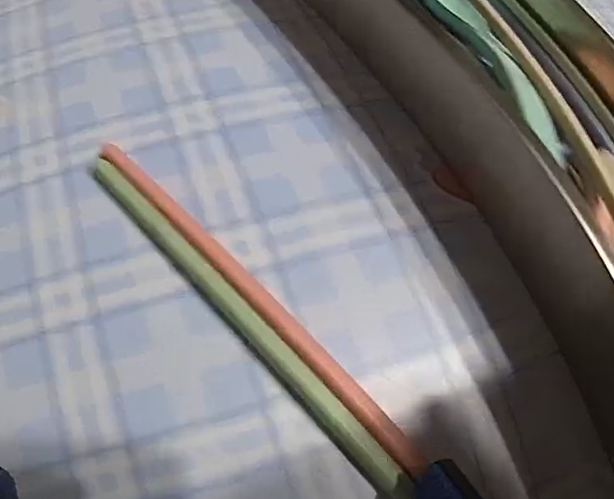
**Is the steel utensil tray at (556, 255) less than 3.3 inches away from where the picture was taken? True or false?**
False

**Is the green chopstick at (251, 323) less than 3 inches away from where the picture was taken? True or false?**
False

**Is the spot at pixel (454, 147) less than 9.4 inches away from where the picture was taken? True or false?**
True

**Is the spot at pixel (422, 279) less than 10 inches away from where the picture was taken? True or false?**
True

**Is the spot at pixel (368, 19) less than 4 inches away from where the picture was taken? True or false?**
False

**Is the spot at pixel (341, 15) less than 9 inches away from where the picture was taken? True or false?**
True

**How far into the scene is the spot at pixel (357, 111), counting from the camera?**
The distance between the lens and the spot at pixel (357, 111) is 7 inches.

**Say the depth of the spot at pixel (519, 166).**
From where the picture was taken, the spot at pixel (519, 166) is about 5 inches away.

